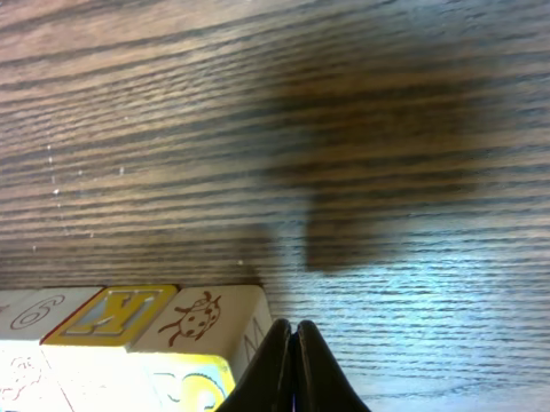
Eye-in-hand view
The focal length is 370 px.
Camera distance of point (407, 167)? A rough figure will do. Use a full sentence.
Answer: The estimated depth of point (407, 167) from the camera is 4 inches.
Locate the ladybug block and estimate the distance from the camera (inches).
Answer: (202, 324), 4 inches
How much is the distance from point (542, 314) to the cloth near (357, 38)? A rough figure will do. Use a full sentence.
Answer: No cloth in view, so I can't say.
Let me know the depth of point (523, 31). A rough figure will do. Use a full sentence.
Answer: The distance from the camera to point (523, 31) is 3 inches.
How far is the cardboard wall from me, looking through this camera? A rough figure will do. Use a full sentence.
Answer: The camera can't see the cardboard wall from here.
